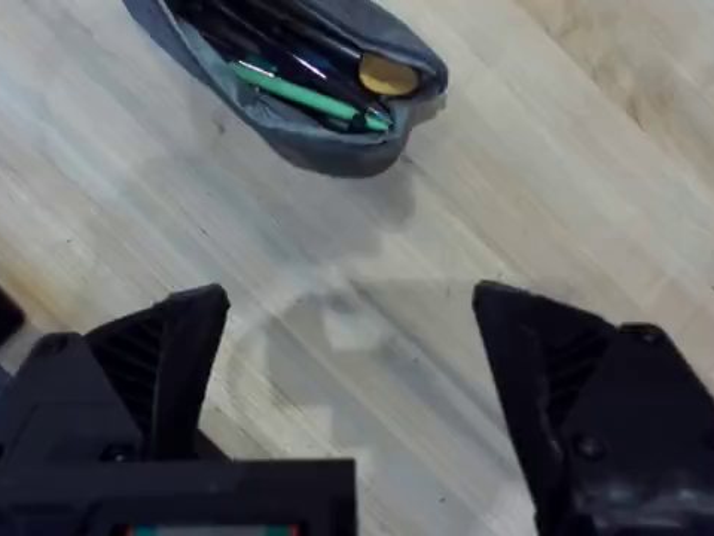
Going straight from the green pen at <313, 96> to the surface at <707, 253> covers 30 centimeters.
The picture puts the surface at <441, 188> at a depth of 39 centimeters.
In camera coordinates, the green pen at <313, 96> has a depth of 36 centimeters.
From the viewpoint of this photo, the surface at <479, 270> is 39 centimeters away.
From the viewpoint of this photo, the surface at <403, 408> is 40 centimeters away.
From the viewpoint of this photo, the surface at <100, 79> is 39 centimeters away.
